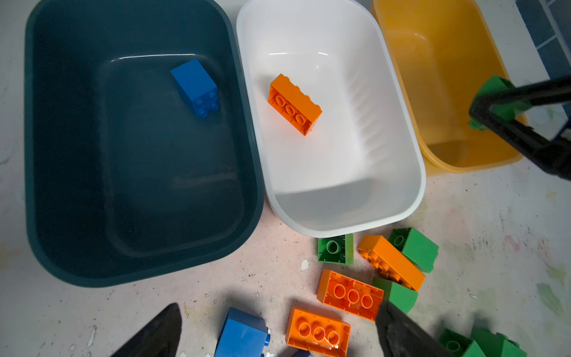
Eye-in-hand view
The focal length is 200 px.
To put the dark teal tub located at (145,194) dead centre, is aiming the camera a bit more to the right the correct fix?
a: no
b: yes
=> a
If I widen the canvas only on the side opposite where the small blue block located at (197,87) lies relative to the gripper, do I extend the left or right edge?
a: left
b: right
=> b
Dragging the dark teal tub located at (145,194) to the left in the image: away from the centre or toward the centre?
a: away from the centre
b: toward the centre
=> a
